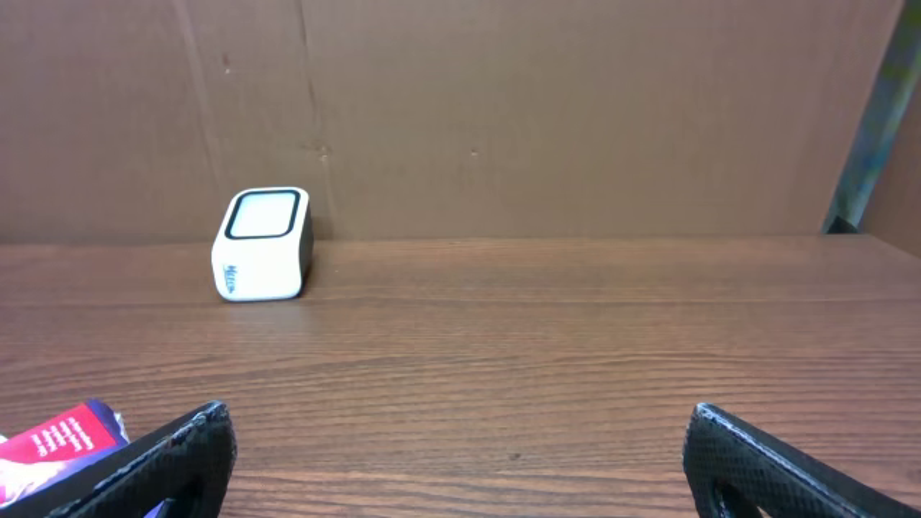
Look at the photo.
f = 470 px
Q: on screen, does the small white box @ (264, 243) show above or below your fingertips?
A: above
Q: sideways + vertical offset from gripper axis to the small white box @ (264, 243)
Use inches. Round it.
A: left: 8 inches, down: 5 inches
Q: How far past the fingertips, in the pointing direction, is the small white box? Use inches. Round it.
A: around 15 inches
